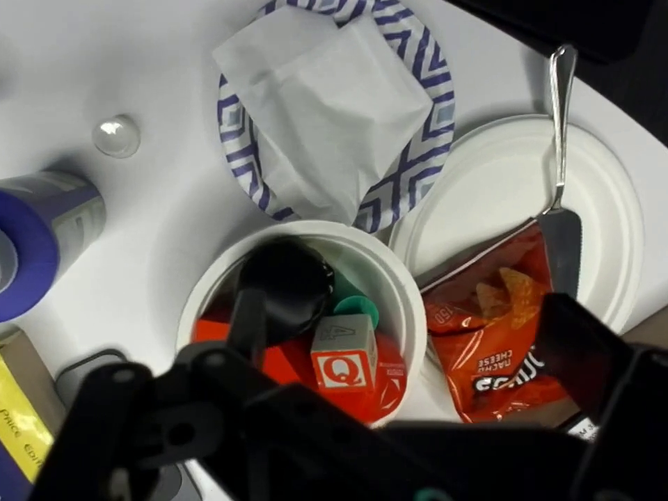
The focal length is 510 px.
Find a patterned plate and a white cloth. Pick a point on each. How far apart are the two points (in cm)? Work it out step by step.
Patterned plate: at (399, 192), depth ≈ 32.7 cm
White cloth: at (333, 98), depth ≈ 30.0 cm
Gap across the image ≈ 6.8 cm
Depth gap = 32.7 - 30.0 = 2.7 cm
Distance = sqrt(gap across the image^2 + depth gap^2) = sqrt(6.8^2 + 2.7^2) = 7.3 cm
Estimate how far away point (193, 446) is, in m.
0.116
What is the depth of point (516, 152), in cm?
36.9
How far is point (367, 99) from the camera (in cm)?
30.5
